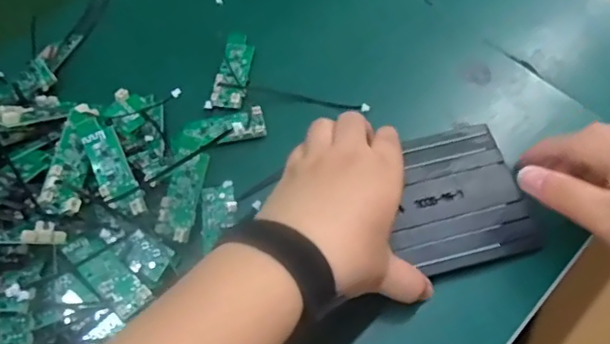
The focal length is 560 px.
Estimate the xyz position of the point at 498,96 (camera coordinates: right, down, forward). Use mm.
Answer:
(154, -60, 447)

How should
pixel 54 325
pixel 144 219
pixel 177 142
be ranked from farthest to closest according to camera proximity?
pixel 177 142 → pixel 144 219 → pixel 54 325

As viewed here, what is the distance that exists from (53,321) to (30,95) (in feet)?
0.603

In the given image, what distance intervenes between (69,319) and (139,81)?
192mm

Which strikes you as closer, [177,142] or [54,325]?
[54,325]

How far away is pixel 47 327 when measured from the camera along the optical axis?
0.331 metres

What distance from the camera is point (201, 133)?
417 mm

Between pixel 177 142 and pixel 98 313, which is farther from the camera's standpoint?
pixel 177 142

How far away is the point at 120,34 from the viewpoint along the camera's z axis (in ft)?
1.537

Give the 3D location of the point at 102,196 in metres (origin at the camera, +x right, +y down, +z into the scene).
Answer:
(-0.131, 0.016, 0.364)

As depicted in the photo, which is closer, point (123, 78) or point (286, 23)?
point (123, 78)

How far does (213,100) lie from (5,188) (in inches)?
6.15

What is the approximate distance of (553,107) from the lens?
0.430 meters

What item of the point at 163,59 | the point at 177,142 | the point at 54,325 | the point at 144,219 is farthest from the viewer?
the point at 163,59

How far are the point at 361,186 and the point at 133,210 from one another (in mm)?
151

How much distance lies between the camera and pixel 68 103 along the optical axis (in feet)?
1.410

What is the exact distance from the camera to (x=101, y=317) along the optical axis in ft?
1.123

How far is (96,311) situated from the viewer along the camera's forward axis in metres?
0.343

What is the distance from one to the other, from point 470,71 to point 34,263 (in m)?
0.353

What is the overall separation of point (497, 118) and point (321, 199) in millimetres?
210

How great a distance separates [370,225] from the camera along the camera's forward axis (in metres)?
0.308

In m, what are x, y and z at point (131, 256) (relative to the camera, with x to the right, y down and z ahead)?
(-0.113, 0.055, 0.366)

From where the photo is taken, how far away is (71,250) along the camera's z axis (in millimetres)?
354
